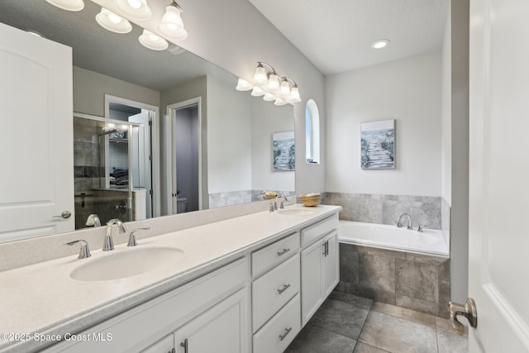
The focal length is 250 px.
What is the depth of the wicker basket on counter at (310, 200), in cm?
244.3
